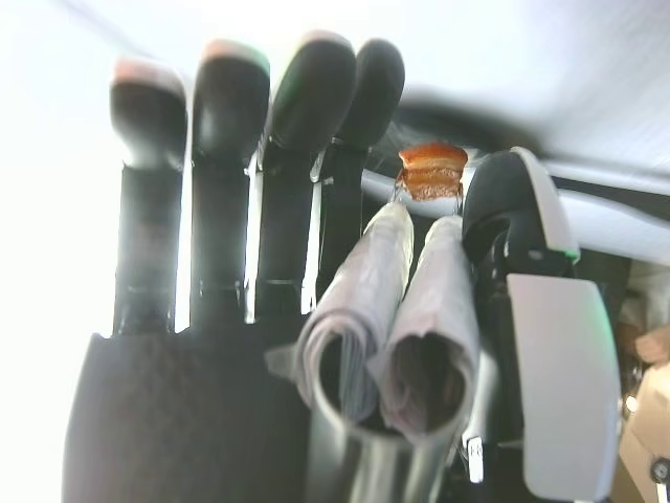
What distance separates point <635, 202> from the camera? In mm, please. It's roughly 214 millimeters from the lens.
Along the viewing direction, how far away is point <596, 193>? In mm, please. Around 229 millimeters.
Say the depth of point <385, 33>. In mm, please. The depth is 135 millimeters.
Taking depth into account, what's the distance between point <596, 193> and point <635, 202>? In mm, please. I get 25 millimeters.
